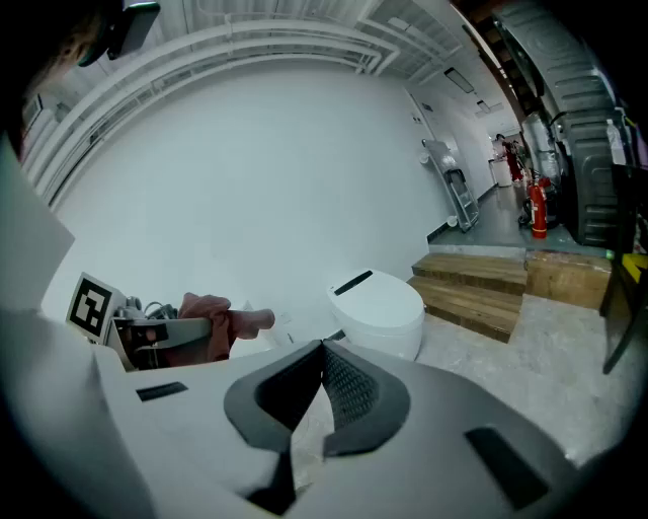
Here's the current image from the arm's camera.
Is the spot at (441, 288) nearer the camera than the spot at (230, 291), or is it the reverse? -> the spot at (230, 291)
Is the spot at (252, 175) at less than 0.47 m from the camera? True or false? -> false
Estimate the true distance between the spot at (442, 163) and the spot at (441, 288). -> 1.378 m
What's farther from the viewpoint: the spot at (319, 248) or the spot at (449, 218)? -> the spot at (449, 218)
